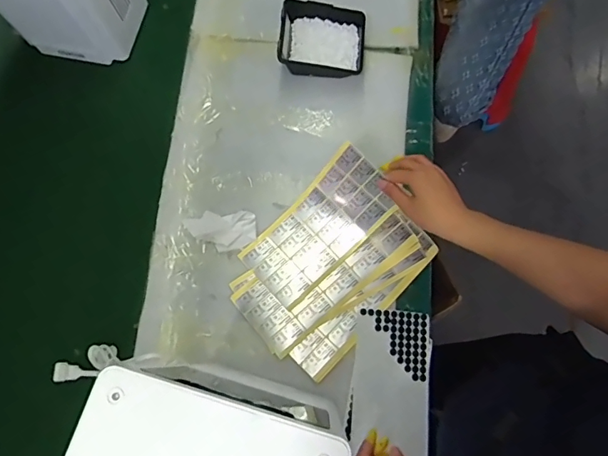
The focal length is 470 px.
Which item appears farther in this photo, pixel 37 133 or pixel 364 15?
pixel 37 133

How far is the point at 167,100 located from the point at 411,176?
0.545 metres

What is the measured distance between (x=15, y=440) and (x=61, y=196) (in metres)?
0.422

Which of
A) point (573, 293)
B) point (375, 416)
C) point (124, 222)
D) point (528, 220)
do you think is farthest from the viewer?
point (528, 220)

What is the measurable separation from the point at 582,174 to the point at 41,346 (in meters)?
1.616

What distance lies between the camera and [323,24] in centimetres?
80.1

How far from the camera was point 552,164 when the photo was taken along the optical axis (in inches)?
61.55

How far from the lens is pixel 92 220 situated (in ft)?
3.077

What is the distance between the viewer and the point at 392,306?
0.701 m

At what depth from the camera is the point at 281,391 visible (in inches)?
26.63

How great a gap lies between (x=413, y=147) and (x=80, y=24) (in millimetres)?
565

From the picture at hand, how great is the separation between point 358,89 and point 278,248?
312 mm

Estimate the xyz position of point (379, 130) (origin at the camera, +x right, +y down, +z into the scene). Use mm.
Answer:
(128, -166, 794)

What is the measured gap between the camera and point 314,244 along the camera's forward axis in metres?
0.728

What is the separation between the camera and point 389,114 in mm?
796

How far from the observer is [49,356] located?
2.823 ft

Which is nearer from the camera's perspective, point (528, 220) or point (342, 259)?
point (342, 259)

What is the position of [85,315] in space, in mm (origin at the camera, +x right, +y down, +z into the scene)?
(-417, 167, 918)

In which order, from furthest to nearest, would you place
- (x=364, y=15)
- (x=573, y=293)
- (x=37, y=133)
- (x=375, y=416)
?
1. (x=37, y=133)
2. (x=364, y=15)
3. (x=375, y=416)
4. (x=573, y=293)

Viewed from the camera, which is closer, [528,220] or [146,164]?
[146,164]

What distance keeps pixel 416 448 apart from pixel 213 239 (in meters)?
0.419

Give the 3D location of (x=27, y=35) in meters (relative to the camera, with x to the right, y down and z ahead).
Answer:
(-0.469, -0.326, 0.817)

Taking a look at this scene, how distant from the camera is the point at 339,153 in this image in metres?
0.664
